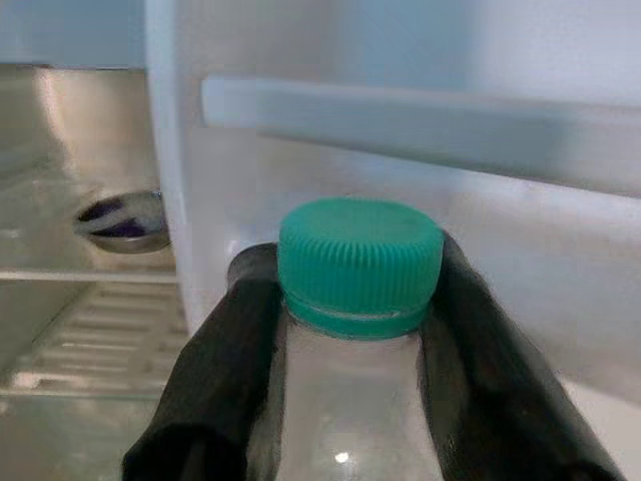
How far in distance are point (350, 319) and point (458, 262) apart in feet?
0.08

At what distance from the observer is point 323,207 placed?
8.3 centimetres

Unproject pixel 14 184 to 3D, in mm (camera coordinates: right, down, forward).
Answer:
(-370, -60, 487)

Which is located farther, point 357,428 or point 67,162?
point 67,162

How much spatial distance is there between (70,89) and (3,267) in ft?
0.89

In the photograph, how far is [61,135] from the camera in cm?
56.0

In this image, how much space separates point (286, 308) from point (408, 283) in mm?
21

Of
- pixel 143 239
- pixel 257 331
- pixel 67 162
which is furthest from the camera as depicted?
pixel 67 162

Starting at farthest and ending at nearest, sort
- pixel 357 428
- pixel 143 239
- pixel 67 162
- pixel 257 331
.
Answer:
pixel 67 162 → pixel 143 239 → pixel 357 428 → pixel 257 331

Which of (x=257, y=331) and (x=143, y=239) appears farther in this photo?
(x=143, y=239)

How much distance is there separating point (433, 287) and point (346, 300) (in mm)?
16

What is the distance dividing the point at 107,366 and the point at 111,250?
0.16m

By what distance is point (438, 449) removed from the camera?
0.233 feet

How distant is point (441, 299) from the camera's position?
0.231ft

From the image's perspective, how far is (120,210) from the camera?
44.8 centimetres

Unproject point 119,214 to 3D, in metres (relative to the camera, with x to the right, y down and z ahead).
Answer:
(-0.219, -0.021, 0.441)

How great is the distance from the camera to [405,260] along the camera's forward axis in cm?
6.5

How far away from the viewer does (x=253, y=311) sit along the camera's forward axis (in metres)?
0.07

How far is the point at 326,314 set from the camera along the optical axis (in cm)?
6.8

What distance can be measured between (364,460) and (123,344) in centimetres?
50.2

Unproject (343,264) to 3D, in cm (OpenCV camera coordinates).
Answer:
(0.4, 0.5, 6.4)

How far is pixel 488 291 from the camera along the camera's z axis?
0.07m

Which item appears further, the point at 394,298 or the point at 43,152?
the point at 43,152
